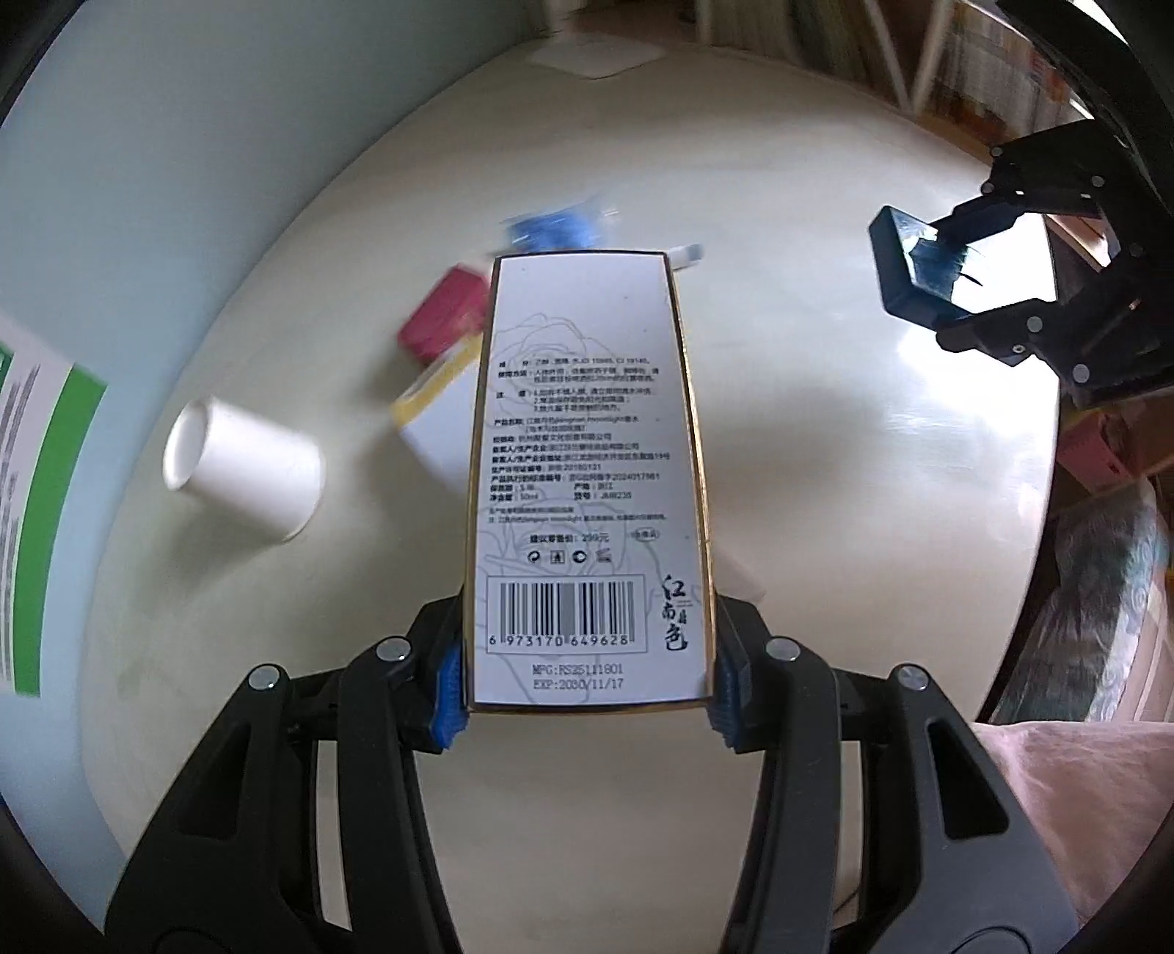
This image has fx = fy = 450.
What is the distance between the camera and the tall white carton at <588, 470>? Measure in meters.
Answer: Estimated at 0.087 m.
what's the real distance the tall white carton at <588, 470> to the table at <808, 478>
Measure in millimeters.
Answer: I get 194 mm.
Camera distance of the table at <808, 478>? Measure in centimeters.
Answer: Around 23.6 cm.
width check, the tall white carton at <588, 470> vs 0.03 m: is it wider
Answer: Yes.
